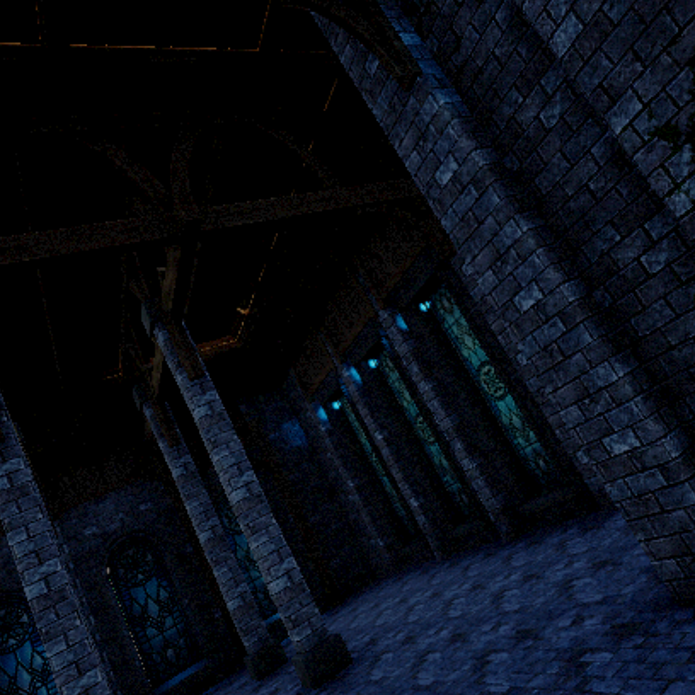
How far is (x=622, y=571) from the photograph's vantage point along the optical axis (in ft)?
19.3

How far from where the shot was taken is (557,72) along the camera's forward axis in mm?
4263

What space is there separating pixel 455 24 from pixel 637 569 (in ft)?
19.4

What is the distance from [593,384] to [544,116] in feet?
7.61

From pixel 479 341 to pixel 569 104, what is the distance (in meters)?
6.46

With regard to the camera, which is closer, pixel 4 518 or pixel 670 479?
pixel 670 479

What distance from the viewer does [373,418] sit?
14.6 meters

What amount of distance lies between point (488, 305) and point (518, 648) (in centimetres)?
578

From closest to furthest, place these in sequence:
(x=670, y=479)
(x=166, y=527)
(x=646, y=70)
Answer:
1. (x=646, y=70)
2. (x=670, y=479)
3. (x=166, y=527)

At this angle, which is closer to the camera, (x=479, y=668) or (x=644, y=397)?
(x=644, y=397)

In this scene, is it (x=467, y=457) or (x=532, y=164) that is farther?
(x=467, y=457)

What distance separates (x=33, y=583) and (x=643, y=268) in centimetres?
878

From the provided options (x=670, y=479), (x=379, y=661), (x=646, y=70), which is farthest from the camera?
(x=379, y=661)

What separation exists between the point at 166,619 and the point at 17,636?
337 centimetres

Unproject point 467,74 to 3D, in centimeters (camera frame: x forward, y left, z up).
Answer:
(504, -116, 257)

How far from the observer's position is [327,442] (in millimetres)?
17295

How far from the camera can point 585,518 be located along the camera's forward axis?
928cm

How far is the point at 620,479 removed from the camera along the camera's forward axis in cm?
451

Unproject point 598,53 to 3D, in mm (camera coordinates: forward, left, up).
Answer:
(3666, -1785, 2065)

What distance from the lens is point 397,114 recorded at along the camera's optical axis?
5592 millimetres

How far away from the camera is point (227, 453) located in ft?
32.3

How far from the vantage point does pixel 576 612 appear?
18.2 ft

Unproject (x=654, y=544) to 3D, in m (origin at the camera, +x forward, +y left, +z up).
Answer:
(4.40, -2.66, -1.69)
